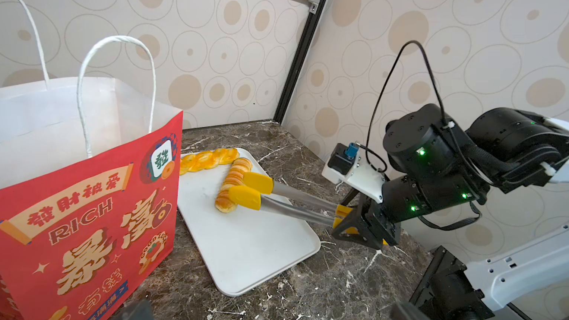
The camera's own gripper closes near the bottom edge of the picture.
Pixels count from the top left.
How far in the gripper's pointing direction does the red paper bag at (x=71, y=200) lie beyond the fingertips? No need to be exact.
12 cm
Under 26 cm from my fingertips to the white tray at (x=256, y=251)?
no
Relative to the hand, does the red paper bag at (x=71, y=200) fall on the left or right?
left
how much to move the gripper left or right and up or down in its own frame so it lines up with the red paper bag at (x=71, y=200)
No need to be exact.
left: 17 cm, down: 3 cm
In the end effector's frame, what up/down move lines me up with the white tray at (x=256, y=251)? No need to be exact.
down: 29 cm
